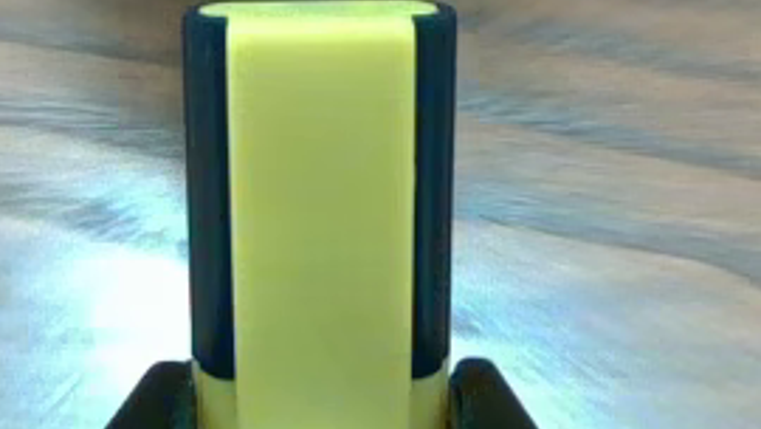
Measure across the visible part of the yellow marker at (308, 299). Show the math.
Real span: about 2.1 cm
Endpoints: (193, 299), (446, 299)
Span in pixels = 446 - 193 = 253 px
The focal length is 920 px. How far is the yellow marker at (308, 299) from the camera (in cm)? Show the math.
Distance = focal length * real span / span in pixels = 920 * 2.1 / 253 = 7.6 cm
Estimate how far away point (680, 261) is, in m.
0.142
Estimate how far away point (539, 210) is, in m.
0.141
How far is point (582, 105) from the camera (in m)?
0.138
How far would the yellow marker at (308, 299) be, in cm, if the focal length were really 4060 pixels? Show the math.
Distance = focal length * real span / span in pixels = 4060 * 2.1 / 253 = 33.7 cm
